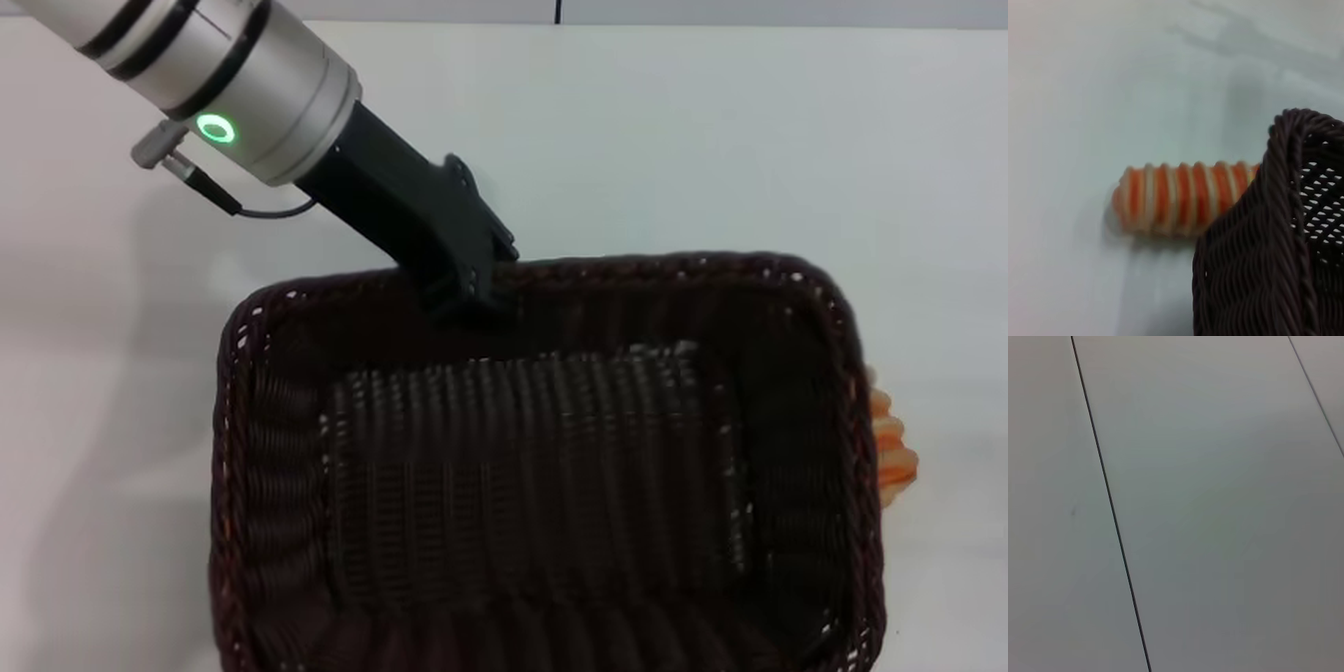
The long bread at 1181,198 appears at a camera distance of 340 mm.
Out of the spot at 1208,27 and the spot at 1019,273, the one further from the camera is the spot at 1208,27.
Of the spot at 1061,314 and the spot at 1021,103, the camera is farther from the spot at 1021,103.
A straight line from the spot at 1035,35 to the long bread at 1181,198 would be 253 mm long.
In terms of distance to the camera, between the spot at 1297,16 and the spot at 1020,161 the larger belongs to the spot at 1297,16.
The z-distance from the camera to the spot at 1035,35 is 475 mm.
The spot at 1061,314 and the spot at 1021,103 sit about 198 mm from each other.
